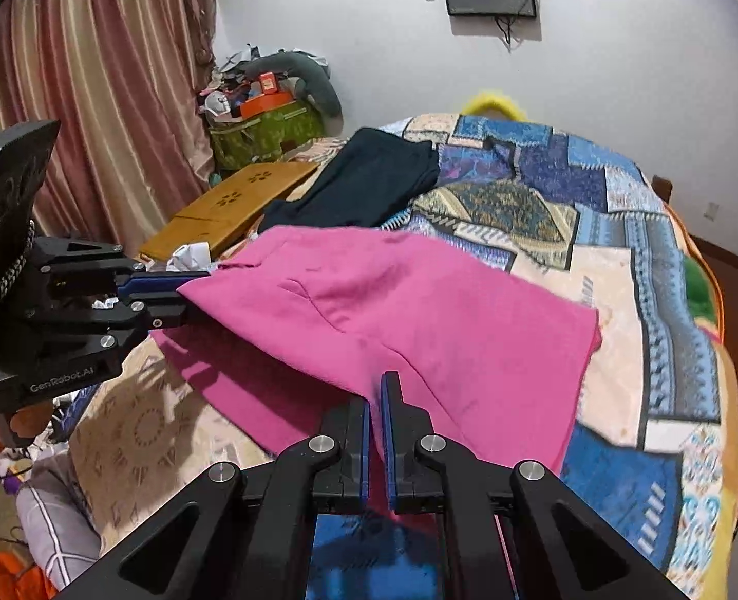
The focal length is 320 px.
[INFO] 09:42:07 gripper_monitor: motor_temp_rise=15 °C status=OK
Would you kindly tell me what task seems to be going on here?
It looks like a piece of cloth is being folded or straightened out on a bed.
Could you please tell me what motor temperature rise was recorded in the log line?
The recorded motor temperature rise was 15 °C.
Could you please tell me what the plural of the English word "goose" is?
The plural of "goose" is "geese".
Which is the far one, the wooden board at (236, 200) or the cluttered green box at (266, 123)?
The cluttered green box.
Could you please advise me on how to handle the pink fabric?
Please hold it gently by its edges and keep it spread out so that it does not bunch up.
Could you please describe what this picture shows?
Black grippers are holding a piece of pink fabric above a bed with a patchwork-patterned cover, with a curtain and a cluttered green box in the background.
